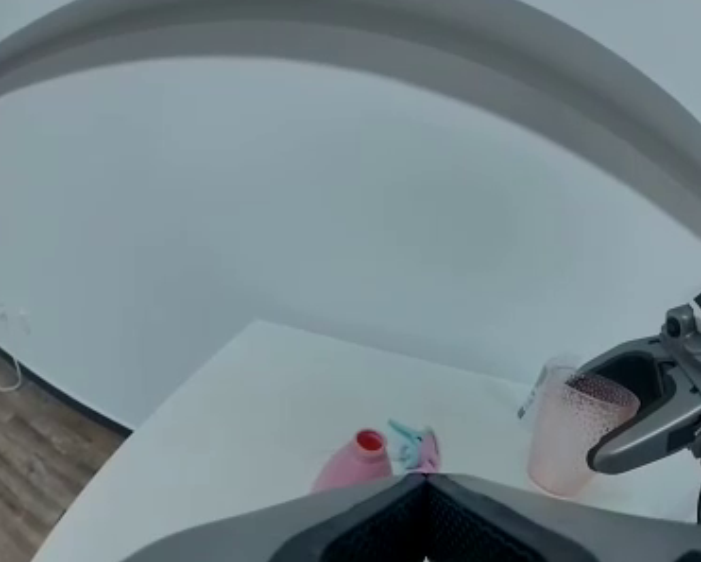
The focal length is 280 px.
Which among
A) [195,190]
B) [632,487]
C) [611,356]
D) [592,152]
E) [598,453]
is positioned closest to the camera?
[598,453]

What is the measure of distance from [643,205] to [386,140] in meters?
0.648

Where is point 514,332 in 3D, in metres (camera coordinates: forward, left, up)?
(0.611, -0.400, -0.117)

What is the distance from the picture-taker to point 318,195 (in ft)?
2.107

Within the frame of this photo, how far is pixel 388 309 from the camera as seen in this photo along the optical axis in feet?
2.170

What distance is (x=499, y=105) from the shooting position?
1.734ft

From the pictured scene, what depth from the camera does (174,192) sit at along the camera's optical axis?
710 millimetres

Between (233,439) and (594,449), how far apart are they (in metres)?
0.397

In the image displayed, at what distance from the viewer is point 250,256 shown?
0.702 meters

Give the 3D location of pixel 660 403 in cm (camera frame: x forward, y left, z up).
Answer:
(11.0, -20.9, -7.7)

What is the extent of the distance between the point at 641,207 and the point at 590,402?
0.701 metres

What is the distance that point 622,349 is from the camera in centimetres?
18.3

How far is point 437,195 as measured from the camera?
59.3 cm

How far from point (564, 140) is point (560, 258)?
0.274m

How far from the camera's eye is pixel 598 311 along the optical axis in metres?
0.553

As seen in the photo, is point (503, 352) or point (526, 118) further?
point (503, 352)

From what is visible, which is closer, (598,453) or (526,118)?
(598,453)

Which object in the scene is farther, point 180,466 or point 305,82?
point 305,82

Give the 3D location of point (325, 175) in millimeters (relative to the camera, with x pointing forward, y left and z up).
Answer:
(631, 57, 230)

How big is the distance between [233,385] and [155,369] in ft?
2.041

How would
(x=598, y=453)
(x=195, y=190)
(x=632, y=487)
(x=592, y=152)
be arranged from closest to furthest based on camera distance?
(x=598, y=453) < (x=632, y=487) < (x=592, y=152) < (x=195, y=190)

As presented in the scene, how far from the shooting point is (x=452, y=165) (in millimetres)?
575

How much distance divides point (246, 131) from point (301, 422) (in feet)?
2.052
